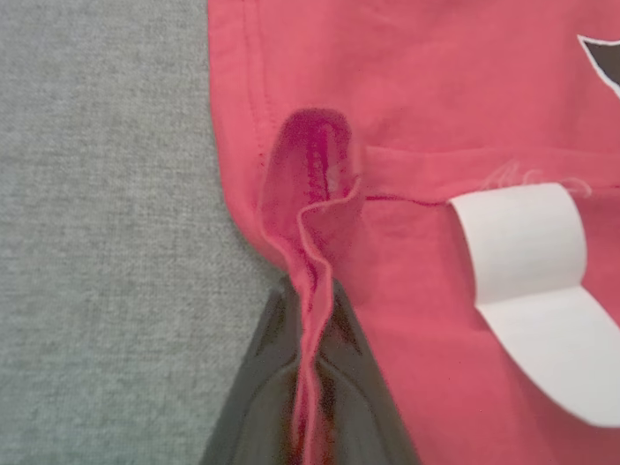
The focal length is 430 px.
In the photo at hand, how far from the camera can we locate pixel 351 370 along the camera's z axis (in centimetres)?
7.6

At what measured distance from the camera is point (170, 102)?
123 millimetres

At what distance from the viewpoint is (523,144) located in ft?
0.44

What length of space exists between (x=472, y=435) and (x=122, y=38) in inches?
5.76

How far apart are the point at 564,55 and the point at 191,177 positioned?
0.14 meters

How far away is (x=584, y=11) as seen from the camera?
184 mm

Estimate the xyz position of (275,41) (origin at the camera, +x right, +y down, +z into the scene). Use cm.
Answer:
(-1.1, -6.1, 14.1)

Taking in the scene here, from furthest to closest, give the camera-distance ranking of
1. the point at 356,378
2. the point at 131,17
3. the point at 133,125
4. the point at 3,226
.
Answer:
1. the point at 131,17
2. the point at 133,125
3. the point at 3,226
4. the point at 356,378

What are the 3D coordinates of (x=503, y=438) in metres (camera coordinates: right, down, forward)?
(0.042, 0.044, 0.090)

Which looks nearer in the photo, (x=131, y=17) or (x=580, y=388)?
(x=580, y=388)

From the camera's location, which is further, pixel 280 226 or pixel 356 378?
pixel 280 226

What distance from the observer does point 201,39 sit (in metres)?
0.14

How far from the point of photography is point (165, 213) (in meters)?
0.10

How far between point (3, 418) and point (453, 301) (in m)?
0.10

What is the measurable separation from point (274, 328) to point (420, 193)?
0.189 ft

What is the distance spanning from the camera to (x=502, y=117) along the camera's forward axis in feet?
0.46

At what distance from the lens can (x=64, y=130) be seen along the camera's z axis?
4.43 inches

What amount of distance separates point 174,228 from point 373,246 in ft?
0.16

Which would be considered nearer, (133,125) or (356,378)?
(356,378)

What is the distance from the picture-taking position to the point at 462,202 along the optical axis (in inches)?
4.35

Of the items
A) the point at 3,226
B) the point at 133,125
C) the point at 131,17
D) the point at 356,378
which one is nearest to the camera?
the point at 356,378

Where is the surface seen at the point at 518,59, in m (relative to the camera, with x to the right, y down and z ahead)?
(0.075, -0.062, 0.158)

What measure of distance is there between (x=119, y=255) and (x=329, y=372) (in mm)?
54
